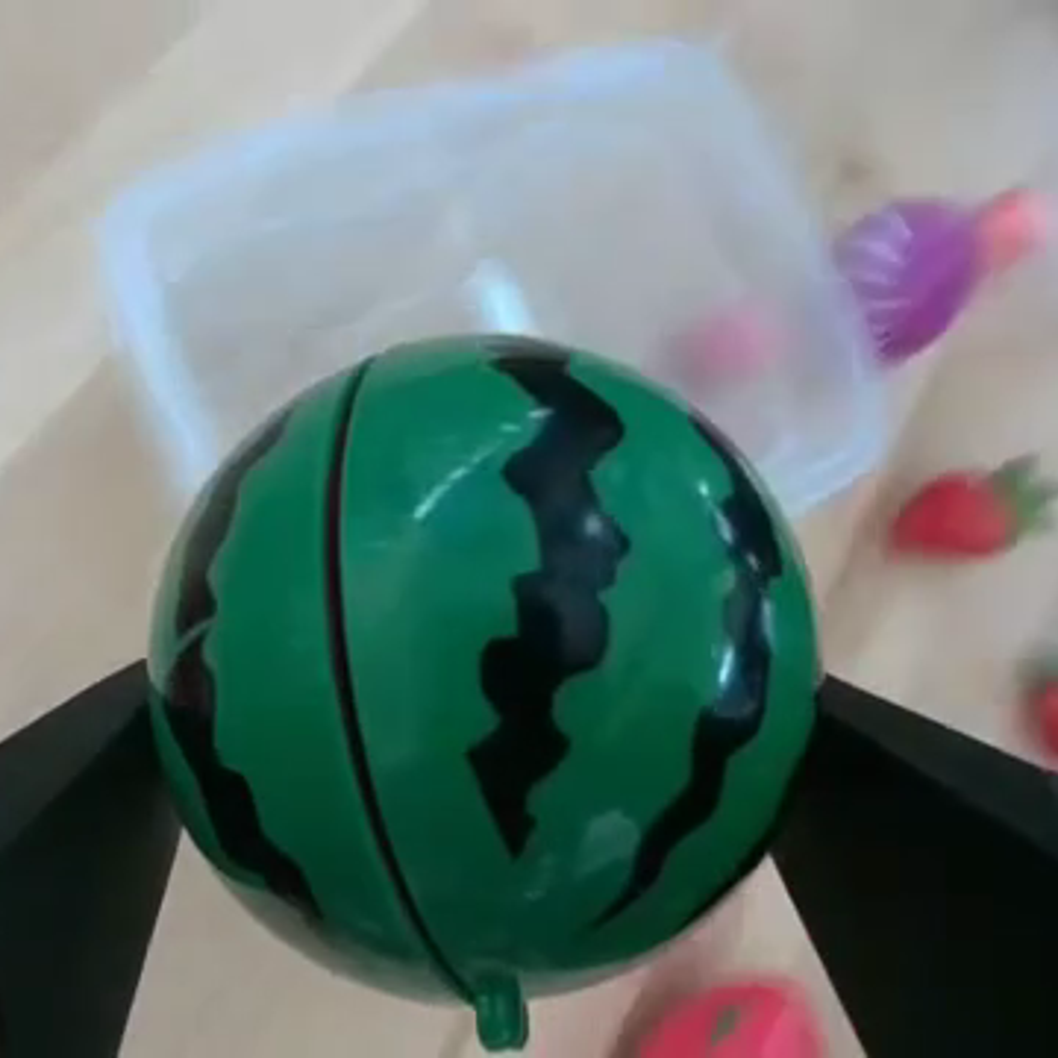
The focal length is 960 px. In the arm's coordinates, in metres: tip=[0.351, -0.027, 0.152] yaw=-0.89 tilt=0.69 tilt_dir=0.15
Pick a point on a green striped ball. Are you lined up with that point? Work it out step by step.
Green striped ball: pixel (486, 662)
Going straight down, the gripper lands at: (478, 705)
Error right in the image ≈ -0.016 m
Error up in the image ≈ 0.001 m
Image right, in the arm's axes = (cos(yaw), sin(yaw)) = (cos(-0.89), sin(-0.89)) = (0.629, -0.777)
Image up, in the arm's axes = (-sin(yaw), cos(yaw)) = (0.777, 0.629)
Move = error right * image right + error up * image up = -0.016 * (0.629, -0.777) + 0.001 * (0.777, 0.629) = (-0.009, 0.013) m
New position = tip + move = (0.351, -0.027) + (-0.009, 0.013) = (0.342, -0.014) m
Distance to move = sqrt((-0.009)^2 + 0.013^2) = 0.016 m
Lined up (within 0.02 m)? 0.016 < 0.02, so yes
